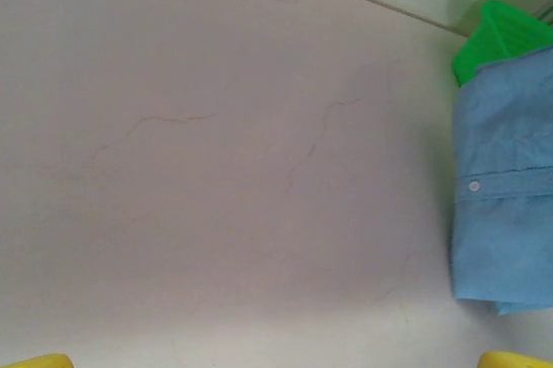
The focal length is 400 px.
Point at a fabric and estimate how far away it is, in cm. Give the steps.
Pixel: (522, 113)
Opposite edges: (520, 58), (520, 311)
Apparent size = 311 − 58 = 253 px
Real size ≈ 28.0 cm
Distance from the camera = focal length × real size ÷ apparent size = 400 × 28.0 ÷ 253 = 44.3 cm
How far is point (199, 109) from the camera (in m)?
0.40
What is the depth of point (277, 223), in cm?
38.9
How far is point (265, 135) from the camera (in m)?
0.43
